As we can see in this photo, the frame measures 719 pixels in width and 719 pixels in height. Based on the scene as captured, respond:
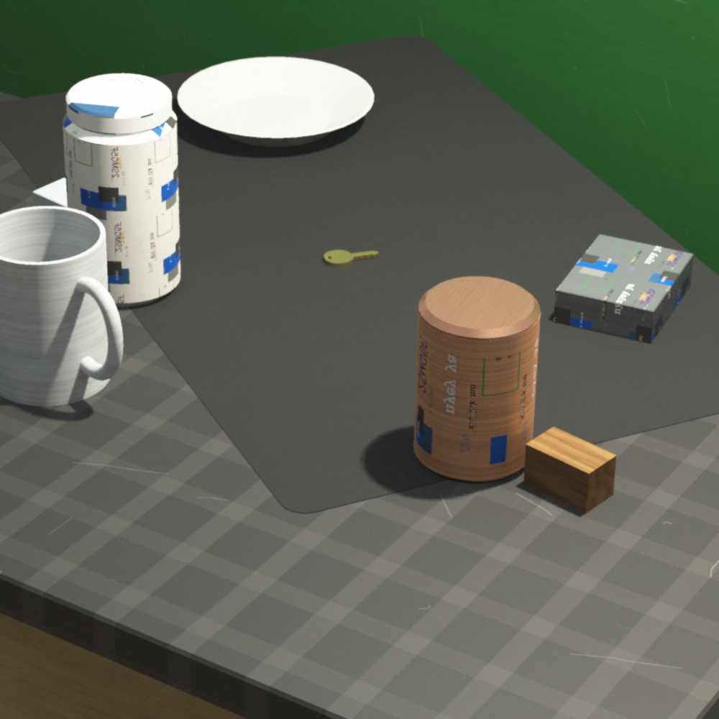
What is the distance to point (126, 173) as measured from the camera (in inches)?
62.46

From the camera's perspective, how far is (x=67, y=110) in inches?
62.64

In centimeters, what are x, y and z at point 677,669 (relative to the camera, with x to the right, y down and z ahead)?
(17.5, 17.1, 130.2)

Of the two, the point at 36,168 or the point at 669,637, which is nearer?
the point at 669,637

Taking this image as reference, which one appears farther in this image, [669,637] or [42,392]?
[42,392]

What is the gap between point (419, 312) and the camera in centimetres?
142.8

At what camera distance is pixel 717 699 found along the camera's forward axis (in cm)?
128.4

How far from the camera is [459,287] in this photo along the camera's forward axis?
144.7cm

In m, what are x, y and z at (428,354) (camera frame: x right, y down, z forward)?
(0.042, -0.003, 1.425)

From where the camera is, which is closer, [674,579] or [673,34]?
[674,579]

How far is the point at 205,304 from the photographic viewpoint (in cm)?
164.9

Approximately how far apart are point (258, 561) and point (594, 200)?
534 mm

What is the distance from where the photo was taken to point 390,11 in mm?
2134

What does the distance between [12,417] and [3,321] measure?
0.06 m

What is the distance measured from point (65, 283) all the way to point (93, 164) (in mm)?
128

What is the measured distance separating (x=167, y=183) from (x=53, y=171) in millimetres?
243

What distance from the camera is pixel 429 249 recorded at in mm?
1725
